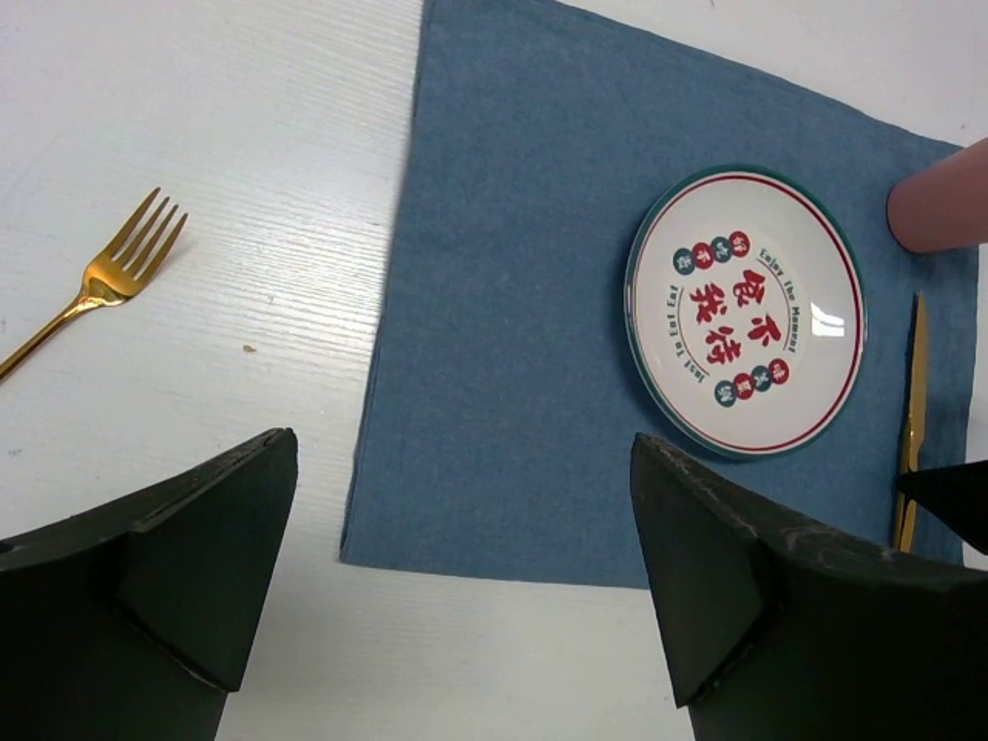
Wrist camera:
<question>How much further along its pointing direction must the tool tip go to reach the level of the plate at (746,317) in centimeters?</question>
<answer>22.2</answer>
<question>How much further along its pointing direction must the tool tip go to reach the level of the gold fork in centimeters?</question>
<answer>15.4</answer>
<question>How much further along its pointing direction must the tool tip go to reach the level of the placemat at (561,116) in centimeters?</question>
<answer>29.9</answer>
